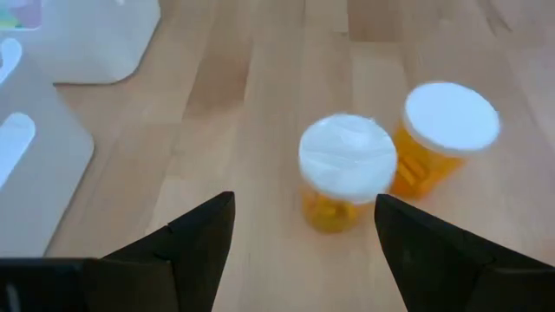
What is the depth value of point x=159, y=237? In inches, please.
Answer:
Close to 2.7 in.
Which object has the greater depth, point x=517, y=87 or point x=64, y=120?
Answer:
Point x=517, y=87 is the farther one.
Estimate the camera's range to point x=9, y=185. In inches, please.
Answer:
5.7 in.
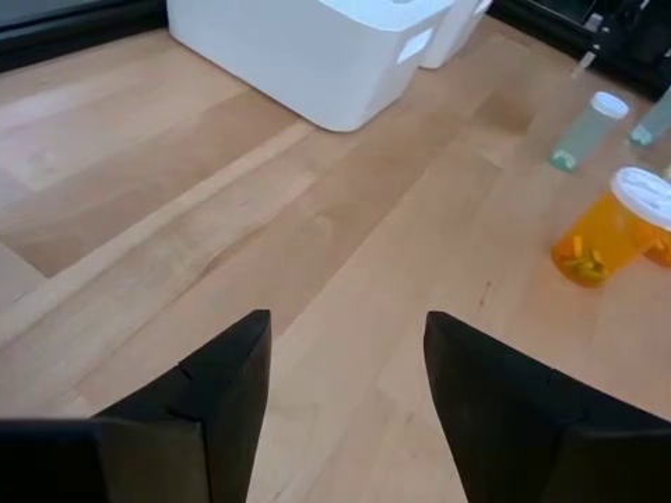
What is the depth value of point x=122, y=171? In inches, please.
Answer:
Close to 9.4 in.
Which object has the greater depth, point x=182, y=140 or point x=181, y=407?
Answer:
Point x=182, y=140 is the farther one.
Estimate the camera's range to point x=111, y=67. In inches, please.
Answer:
11.7 in.
